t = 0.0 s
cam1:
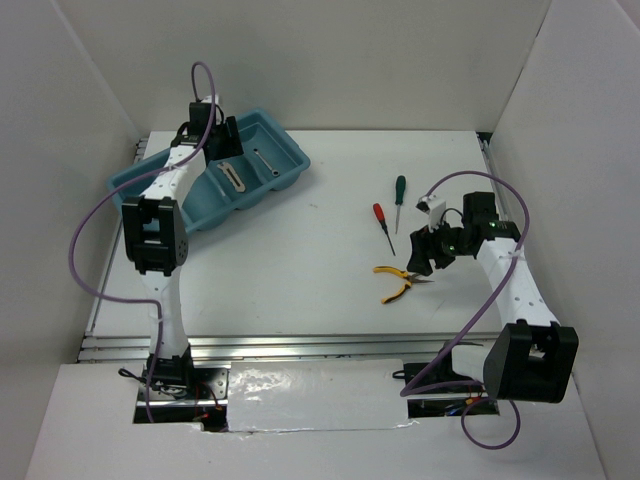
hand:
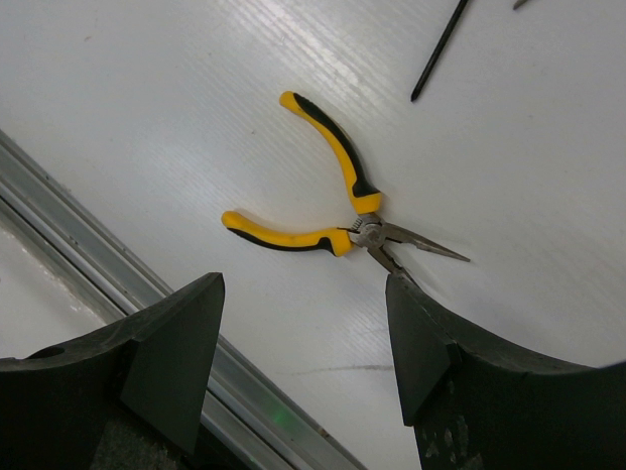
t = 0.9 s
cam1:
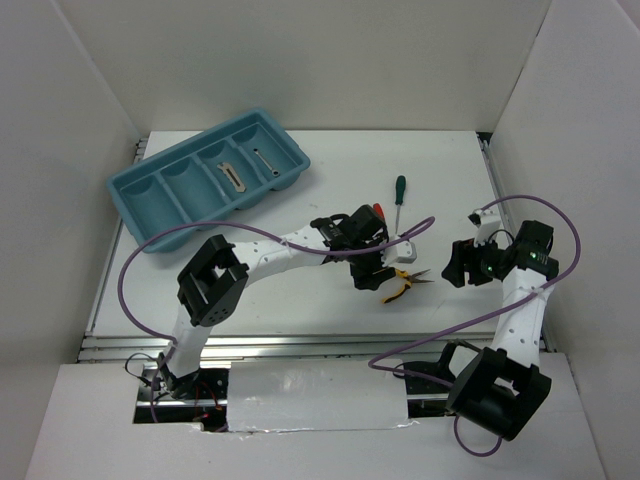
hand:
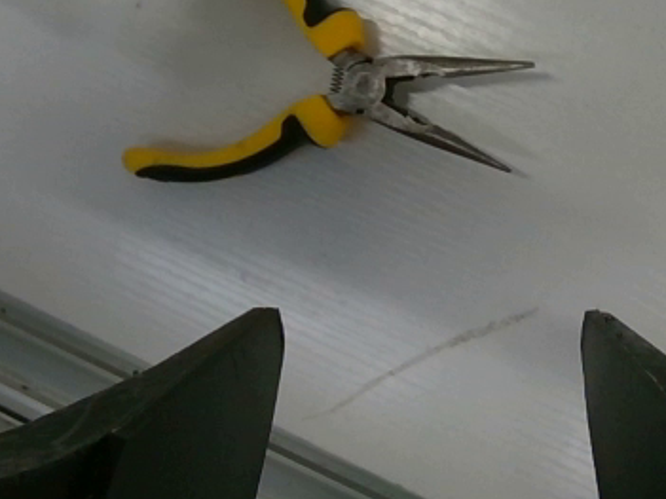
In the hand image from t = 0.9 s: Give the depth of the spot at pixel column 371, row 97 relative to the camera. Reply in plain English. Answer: Maybe 0.258 meters.
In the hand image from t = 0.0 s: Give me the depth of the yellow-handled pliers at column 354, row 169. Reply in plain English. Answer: 0.236 meters or so.
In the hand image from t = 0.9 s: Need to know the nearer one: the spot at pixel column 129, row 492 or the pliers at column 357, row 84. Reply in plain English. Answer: The spot at pixel column 129, row 492 is the nearer one.
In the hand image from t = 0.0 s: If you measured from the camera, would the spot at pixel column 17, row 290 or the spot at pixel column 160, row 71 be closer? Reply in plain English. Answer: The spot at pixel column 160, row 71 is nearer.
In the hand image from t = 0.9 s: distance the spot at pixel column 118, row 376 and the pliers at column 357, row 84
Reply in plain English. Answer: roughly 0.168 meters
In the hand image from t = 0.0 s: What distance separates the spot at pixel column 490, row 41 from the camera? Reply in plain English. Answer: Close to 0.219 meters.
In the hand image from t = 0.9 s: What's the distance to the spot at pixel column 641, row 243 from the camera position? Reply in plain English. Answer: Roughly 0.244 meters from the viewpoint.
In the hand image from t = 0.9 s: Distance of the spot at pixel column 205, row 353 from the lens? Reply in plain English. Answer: The camera is 0.118 meters from the spot at pixel column 205, row 353.
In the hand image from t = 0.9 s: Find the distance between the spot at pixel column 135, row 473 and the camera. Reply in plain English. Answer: The camera is 0.088 meters from the spot at pixel column 135, row 473.
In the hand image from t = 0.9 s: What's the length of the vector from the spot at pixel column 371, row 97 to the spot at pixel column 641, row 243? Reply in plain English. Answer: Somewhere around 0.107 meters.
